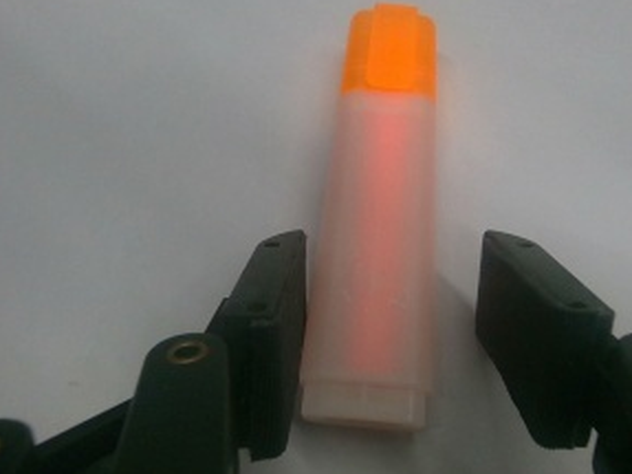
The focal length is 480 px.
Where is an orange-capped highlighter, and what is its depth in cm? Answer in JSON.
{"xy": [371, 309], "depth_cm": 9.8}
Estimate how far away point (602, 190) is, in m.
0.129
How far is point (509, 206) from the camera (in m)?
0.126
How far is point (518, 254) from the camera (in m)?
0.081
